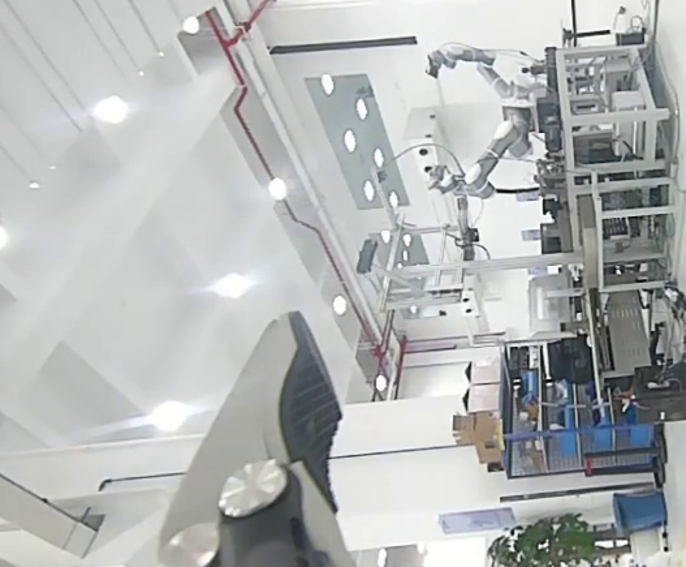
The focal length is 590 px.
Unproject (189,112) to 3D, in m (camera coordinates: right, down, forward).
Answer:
(-1.056, -1.343, 5.398)

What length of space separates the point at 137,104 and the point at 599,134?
3556mm

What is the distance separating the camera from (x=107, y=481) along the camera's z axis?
17.800 ft

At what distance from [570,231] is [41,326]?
10.781ft

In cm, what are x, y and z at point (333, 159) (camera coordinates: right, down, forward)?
(-2.6, -141.2, 718.2)

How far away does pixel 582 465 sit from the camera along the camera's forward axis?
5395 millimetres

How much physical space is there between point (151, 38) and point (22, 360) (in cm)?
204.4

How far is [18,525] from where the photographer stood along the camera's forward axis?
15.542ft

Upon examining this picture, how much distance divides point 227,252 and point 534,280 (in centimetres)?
283.6

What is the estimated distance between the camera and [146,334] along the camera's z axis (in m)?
5.422

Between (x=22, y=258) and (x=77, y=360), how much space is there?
83.9 centimetres

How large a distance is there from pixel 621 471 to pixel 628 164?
324.2cm

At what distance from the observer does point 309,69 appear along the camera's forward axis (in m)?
6.795

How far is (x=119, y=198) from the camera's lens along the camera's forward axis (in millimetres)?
4786

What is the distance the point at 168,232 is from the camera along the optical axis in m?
5.553

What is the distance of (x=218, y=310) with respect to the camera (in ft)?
19.845

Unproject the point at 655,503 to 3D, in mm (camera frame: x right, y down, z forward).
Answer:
(2982, 2242, 5142)

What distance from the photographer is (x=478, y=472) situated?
5.905m
